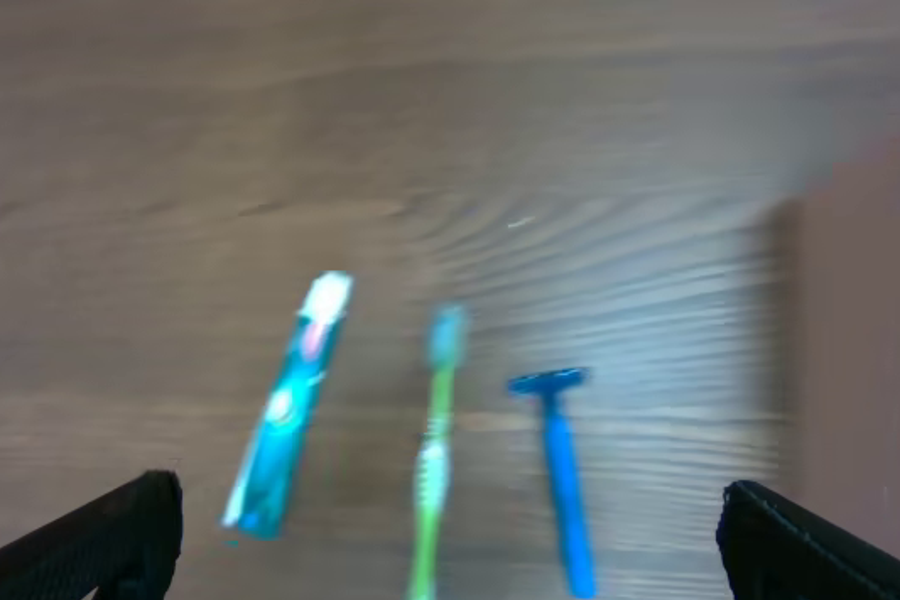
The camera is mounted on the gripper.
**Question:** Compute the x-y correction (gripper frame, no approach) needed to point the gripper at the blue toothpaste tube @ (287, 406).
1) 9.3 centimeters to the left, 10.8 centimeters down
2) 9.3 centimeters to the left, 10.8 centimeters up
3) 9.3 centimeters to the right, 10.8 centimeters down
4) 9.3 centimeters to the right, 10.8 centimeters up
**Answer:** 1

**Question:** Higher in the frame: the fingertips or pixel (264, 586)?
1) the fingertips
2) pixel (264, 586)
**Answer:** 1

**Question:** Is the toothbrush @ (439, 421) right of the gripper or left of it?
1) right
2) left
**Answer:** 2

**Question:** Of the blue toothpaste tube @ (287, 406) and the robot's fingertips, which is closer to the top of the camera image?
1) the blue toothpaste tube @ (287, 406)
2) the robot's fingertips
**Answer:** 1

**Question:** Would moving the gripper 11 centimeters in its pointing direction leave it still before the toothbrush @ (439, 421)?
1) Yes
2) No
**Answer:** 1

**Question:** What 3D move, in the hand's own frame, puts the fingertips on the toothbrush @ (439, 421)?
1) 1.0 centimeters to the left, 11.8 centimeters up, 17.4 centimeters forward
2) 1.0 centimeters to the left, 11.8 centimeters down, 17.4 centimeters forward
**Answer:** 2

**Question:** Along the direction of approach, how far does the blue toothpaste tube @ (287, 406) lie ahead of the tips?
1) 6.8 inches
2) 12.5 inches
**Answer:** 1

